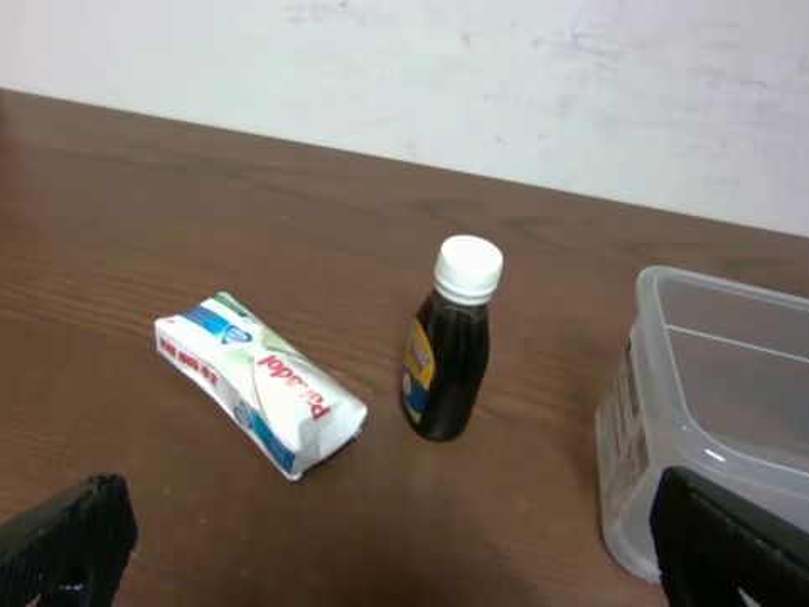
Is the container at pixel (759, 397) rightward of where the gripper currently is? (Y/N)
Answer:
Y
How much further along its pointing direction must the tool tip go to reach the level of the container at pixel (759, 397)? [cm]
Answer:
18.2cm
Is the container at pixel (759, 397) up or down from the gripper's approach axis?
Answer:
down
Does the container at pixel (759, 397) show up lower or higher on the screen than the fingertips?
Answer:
higher
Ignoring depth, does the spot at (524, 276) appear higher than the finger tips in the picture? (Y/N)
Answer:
Y
